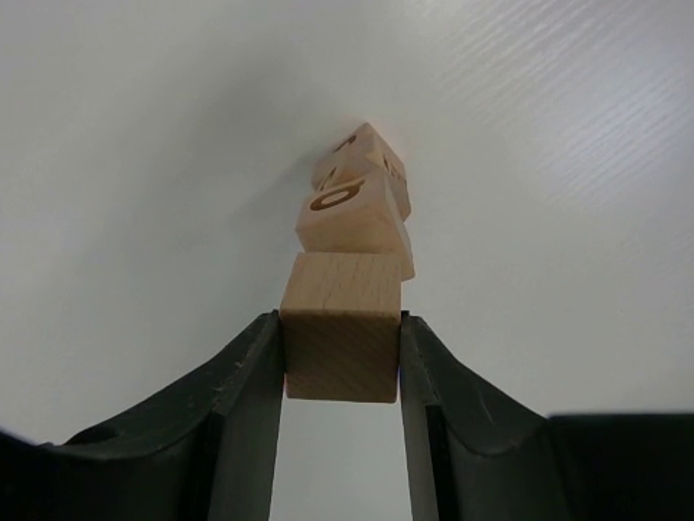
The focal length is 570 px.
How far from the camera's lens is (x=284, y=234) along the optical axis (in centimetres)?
30.4

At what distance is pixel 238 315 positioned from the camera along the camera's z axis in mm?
329

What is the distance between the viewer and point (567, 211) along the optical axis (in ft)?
0.96

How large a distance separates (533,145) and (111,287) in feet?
0.79

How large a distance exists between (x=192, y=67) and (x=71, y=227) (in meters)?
0.11

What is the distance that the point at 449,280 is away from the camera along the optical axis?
31.4cm

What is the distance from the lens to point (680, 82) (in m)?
0.26

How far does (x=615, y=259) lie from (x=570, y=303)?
3.5 centimetres

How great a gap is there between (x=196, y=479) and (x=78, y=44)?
0.838 ft

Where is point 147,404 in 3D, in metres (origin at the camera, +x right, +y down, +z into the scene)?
(-0.030, 0.022, 0.087)

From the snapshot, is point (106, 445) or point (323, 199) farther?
point (323, 199)

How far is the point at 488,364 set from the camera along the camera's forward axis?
1.111ft

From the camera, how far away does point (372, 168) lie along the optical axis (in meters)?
0.22

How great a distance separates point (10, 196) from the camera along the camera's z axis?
301 mm

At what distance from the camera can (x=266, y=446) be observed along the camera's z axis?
0.387 feet

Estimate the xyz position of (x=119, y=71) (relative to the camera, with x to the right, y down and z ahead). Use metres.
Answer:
(-0.108, -0.090, 0.270)

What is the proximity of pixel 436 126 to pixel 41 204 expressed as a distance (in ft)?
0.69

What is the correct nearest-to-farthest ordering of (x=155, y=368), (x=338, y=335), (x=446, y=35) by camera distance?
(x=338, y=335) → (x=446, y=35) → (x=155, y=368)

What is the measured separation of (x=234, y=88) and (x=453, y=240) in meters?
0.14

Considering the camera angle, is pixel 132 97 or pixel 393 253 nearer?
pixel 393 253

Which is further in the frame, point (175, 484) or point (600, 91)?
point (600, 91)

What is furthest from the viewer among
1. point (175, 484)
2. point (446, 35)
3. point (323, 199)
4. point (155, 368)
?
point (155, 368)

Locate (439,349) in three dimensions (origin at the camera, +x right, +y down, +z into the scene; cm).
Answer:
(1.8, 1.8, 11.2)
